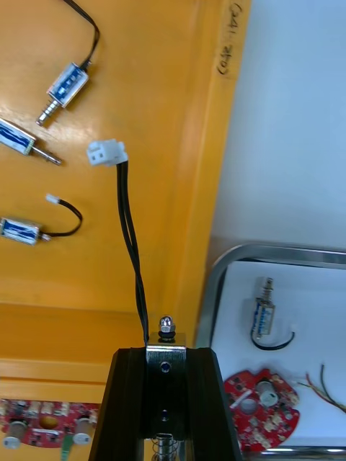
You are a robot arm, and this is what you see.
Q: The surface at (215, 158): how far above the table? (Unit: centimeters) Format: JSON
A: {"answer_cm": 6.8}
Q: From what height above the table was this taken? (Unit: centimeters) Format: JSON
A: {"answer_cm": 24.5}
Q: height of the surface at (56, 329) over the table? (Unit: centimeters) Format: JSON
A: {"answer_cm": 2.9}
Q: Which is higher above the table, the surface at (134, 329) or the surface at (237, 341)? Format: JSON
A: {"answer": "surface at (134, 329)"}
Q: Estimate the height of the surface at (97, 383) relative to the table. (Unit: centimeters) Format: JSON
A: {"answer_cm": 6.4}
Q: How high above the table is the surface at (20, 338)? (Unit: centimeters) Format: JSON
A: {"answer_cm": 4.3}
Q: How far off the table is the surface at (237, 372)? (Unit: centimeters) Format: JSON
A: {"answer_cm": 0.0}
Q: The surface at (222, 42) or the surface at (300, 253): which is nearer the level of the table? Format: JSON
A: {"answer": "surface at (300, 253)"}
